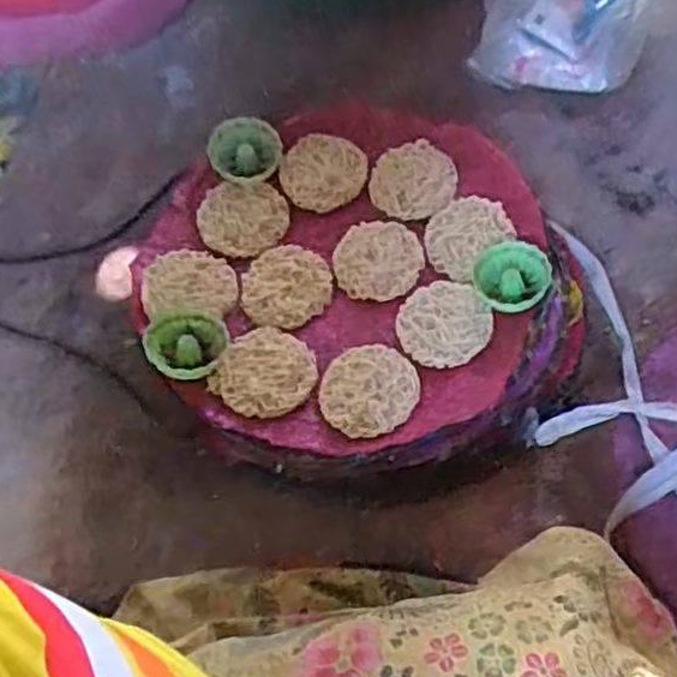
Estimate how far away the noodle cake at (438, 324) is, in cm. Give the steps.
Opposite edges: (394, 323), (494, 323)
Physical size ~ 8.1 cm
Apparent size = 494 - 394 = 100 px
Focal length ~ 850 px
Distance = focal length * physical size / apparent size = 850 * 8.1 / 100 = 68.8 cm
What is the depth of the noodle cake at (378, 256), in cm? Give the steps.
Opposite edges: (331, 261), (426, 261)
Physical size ~ 8.0 cm
Apparent size = 426 - 331 = 95 px
Distance = focal length * physical size / apparent size = 850 * 8.0 / 95 = 71.6 cm
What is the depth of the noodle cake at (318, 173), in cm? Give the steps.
Opposite edges: (278, 172), (369, 172)
Physical size ~ 8.2 cm
Apparent size = 369 - 278 = 91 px
Distance = focal length * physical size / apparent size = 850 * 8.2 / 91 = 76.6 cm
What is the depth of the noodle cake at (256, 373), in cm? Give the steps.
Opposite edges: (225, 349), (307, 399)
Physical size ~ 7.6 cm
Apparent size = sqrt((307 - 225)**2 + (399 - 349)**2) = 96 px
Distance = focal length * physical size / apparent size = 850 * 7.6 / 96 = 67.3 cm
